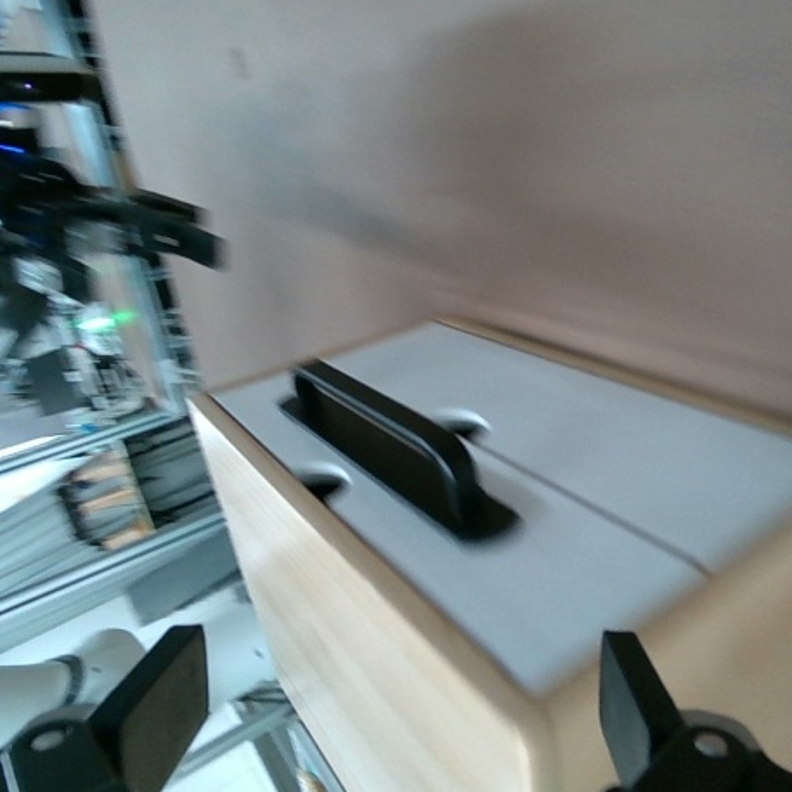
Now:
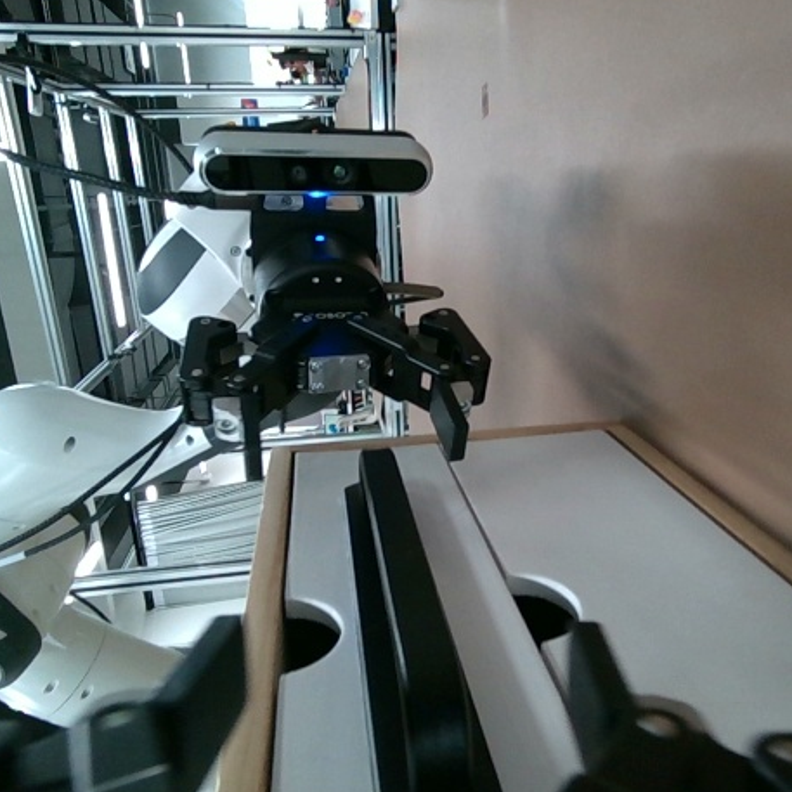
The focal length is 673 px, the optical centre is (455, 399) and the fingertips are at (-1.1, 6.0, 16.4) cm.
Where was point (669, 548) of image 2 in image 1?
[518, 377]
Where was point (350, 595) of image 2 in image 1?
[336, 456]
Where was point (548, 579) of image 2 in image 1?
[456, 410]
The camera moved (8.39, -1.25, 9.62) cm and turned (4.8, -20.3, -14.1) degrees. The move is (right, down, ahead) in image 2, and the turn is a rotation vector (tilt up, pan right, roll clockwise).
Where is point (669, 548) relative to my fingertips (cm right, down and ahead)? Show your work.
Same point in image 1: (518, 377)
Lens distortion: small
Without the rotation = (518, 377) rotated by (-4.8, 20.3, 14.1) degrees = (773, 483)
Disparity in x = 773 − 669 = 104 px
Pixels from centre = 773 − 455 = 318 px
Depth = (focal length × move right − pixels from centre × move ahead) ÷ disparity = (673 × 8.39 − 318 × 9.62) ÷ 104 = (5646.47 − 3059.16) ÷ 104 = 2587.31 ÷ 104 = 24.9 cm
Right of the camera = (x − centre x) × depth ÷ focal length = (669 − 455) × 24.9 ÷ 673 = 7.9 cm
Down from the camera = (y − centre y) × depth ÷ focal length = (548 − 399) × 24.9 ÷ 673 = 5.5 cm
From the fingertips = (right, down, depth) − fingertips = (7.9, 5.5, 24.9) − (-1.1, 6.0, 16.4) = (9.0, -0.5, 8.5) cm
If I closed now, would that point be between the fingertips? no
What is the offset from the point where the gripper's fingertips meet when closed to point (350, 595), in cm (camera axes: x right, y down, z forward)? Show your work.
Same point in image 1: (336, 456)
Lens distortion: small
Without the rotation = (336, 456) rotated by (-4.8, 20.3, 14.1) degrees = (557, 512)
Disparity in x = 557 − 350 = 207 px
Pixels from centre = 557 − 455 = 102 px
Depth = (focal length × move right − pixels from centre × move ahead) ÷ disparity = (673 × 8.39 − 102 × 9.62) ÷ 207 = (5646.47 − 981.24) ÷ 207 = 4665.23 ÷ 207 = 22.5 cm
Right of the camera = (x − centre x) × depth ÷ focal length = (350 − 455) × 22.5 ÷ 673 = -3.5 cm
Down from the camera = (y − centre y) × depth ÷ focal length = (595 − 399) × 22.5 ÷ 673 = 6.6 cm
From the fingertips = (right, down, depth) − fingertips = (-3.5, 6.6, 22.5) − (-1.1, 6.0, 16.4) = (-2.4, 0.6, 6.1) cm
If I closed now, would that point be between the fingertips? no
